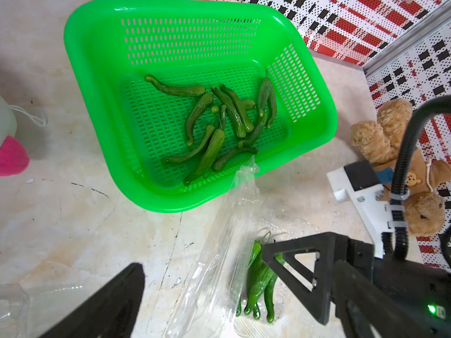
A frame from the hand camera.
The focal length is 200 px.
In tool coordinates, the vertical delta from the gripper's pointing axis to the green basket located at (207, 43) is 10.8cm up.
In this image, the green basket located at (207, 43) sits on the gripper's left.
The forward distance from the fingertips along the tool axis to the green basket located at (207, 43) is 35.1cm.
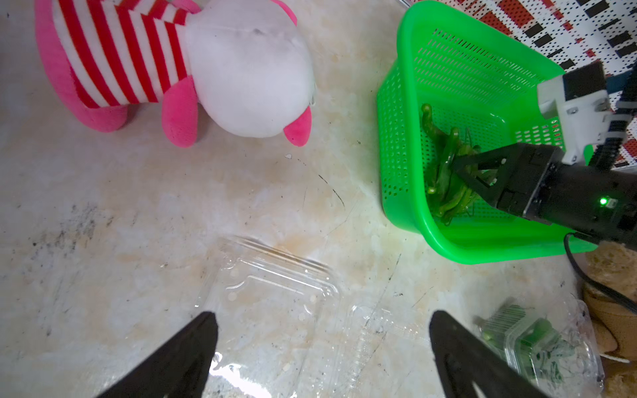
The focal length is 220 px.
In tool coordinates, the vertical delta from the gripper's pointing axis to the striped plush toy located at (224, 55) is 10.1cm up.
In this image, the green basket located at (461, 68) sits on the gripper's right.
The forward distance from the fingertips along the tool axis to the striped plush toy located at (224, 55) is 13.4cm.
